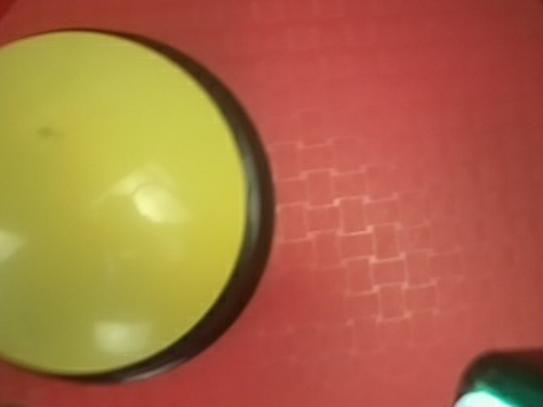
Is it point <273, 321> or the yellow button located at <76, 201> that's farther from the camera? point <273, 321>
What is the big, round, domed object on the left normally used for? Being pressed
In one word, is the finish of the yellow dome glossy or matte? Glossy
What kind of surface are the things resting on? They are on a red surface with a textured, woven-looking pattern.
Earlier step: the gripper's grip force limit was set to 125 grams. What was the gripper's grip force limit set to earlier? The grip force limit was set to 125 grams.
